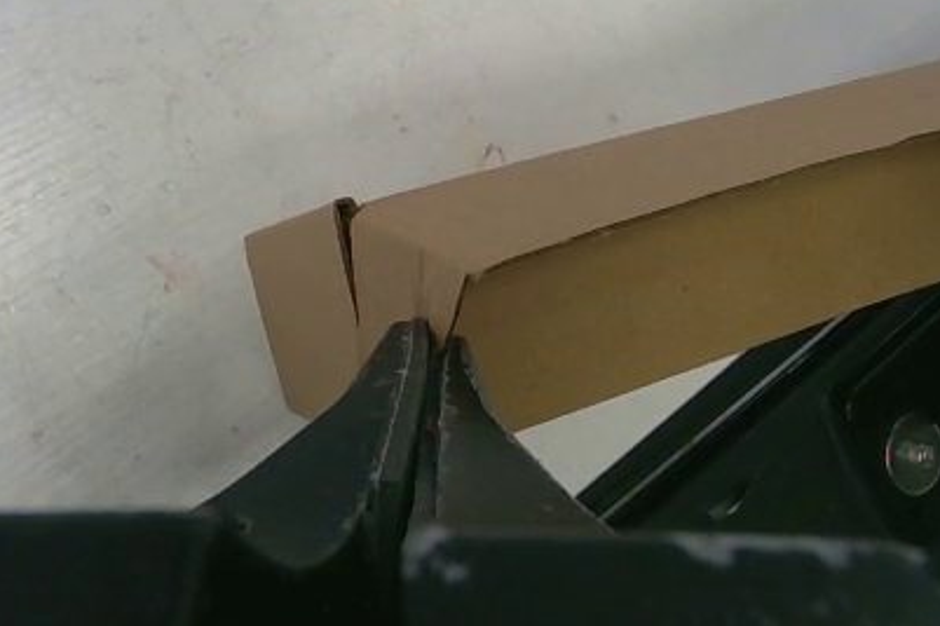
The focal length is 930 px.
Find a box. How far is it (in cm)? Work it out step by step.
Location: (723, 249)
Edge pixels: (702, 121), (754, 345)
Size in pixels = √((754 - 702)² + (345 - 121)²) = 230 px
Physical size ≈ 5.1 cm
Distance from the camera = focal length × physical size / size in pixels = 930 × 5.1 / 230 = 20.6 cm
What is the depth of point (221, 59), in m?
0.252
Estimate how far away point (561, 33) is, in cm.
29.4
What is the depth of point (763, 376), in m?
0.324
